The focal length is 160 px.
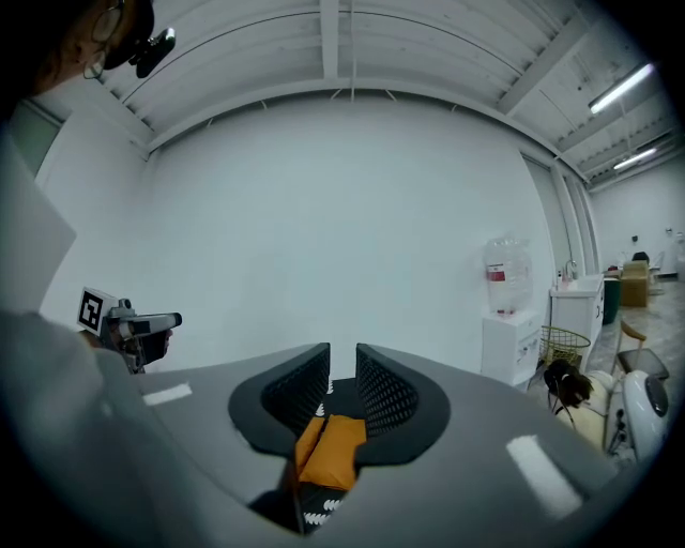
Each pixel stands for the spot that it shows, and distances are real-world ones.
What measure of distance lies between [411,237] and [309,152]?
34.98 inches

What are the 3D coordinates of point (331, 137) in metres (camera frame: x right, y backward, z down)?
(-0.080, -0.985, -0.951)

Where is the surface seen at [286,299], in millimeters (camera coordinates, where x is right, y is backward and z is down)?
(-314, -871, 173)

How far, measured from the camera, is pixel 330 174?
95.3cm

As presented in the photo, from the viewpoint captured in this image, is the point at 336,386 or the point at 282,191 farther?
the point at 282,191

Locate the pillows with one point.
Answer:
(330, 451)

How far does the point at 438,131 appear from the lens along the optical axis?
41.08 inches

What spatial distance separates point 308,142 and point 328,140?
0.455 ft

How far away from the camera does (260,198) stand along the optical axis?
0.925m

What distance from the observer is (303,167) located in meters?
0.953

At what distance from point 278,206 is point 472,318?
4.793 feet

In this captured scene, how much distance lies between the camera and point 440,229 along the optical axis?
0.944 metres

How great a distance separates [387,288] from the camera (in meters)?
0.896

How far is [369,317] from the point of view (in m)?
0.875

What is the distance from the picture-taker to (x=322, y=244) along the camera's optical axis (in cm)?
90.8

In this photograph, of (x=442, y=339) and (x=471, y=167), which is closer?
(x=442, y=339)

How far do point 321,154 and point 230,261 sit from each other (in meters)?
0.920
